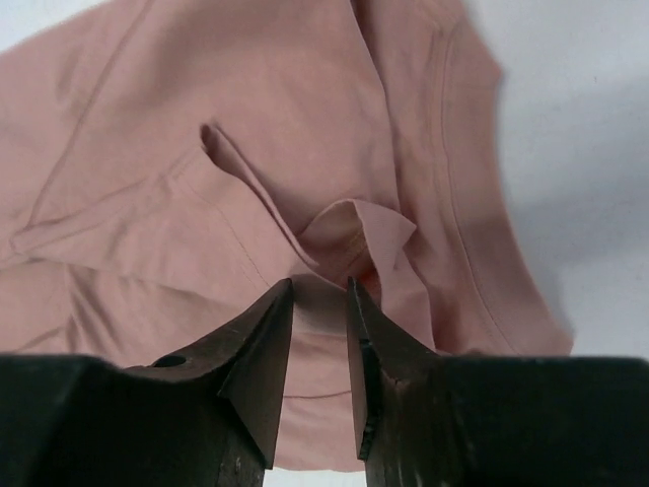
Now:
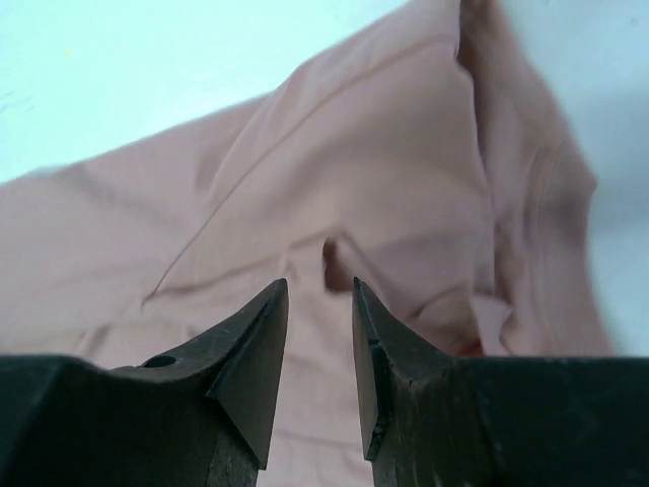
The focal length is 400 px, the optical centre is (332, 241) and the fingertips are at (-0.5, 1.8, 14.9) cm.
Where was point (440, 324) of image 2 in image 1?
[331, 239]
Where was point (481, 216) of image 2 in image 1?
[375, 114]
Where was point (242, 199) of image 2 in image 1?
[108, 105]
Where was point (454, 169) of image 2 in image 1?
[339, 59]
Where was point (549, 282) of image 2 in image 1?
[456, 192]
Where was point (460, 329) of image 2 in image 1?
[356, 246]
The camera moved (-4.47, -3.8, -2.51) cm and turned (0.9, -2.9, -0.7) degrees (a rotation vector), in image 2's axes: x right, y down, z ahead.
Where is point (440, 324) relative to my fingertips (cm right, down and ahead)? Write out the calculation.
In image 1: (331, 239)
Lens distortion: small
With the camera's turn undone = (331, 239) rotated by (-0.9, 2.9, 0.7) degrees = (351, 245)
Parallax in x = 351 − 440 = -89 px
Pixels from centre = 351 − 332 = 19 px
Depth = (focal length × move right − pixels from centre × move ahead) / parallax = (400 × (-4.47) − 19 × (-2.51)) / (-89) = (-1788 − (-47.69)) / (-89) = -1740.31 / (-89) = 19.6 cm
Right of the camera = (x − centre x) × depth / focal length = (440 − 332) × 19.6 / 400 = 5.3 cm
Down from the camera = (y − centre y) × depth / focal length = (324 − 241) × 19.6 / 400 = 4.1 cm
From the fingertips = (right, down, depth) − fingertips = (5.3, 4.1, 19.6) − (-0.5, 1.8, 14.9) = (5.8, 2.3, 4.7) cm
Would closing now pinch that exact spot? no
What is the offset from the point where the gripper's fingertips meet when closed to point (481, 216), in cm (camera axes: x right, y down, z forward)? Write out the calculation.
In image 1: (375, 114)
Lens distortion: small
With the camera's turn undone = (375, 114) rotated by (-0.9, 2.9, 0.7) degrees = (397, 121)
Parallax in y = 121 − 216 = -95 px
Pixels from centre = 121 − 241 = -120 px
Depth = (focal length × move down − pixels from centre × move ahead) / parallax = (400 × (-3.8) − (-120) × (-2.51)) / (-95) = (-1520 − 301.2) / (-95) = -1821.2 / (-95) = 19.2 cm
Right of the camera = (x − centre x) × depth / focal length = (481 − 332) × 19.2 / 400 = 7.2 cm
Down from the camera = (y − centre y) × depth / focal length = (216 − 241) × 19.2 / 400 = -1.2 cm
From the fingertips = (right, down, depth) − fingertips = (7.2, -1.2, 19.2) − (-0.5, 1.8, 14.9) = (7.7, -3.0, 4.3) cm
Would closing now pinch that exact spot? no
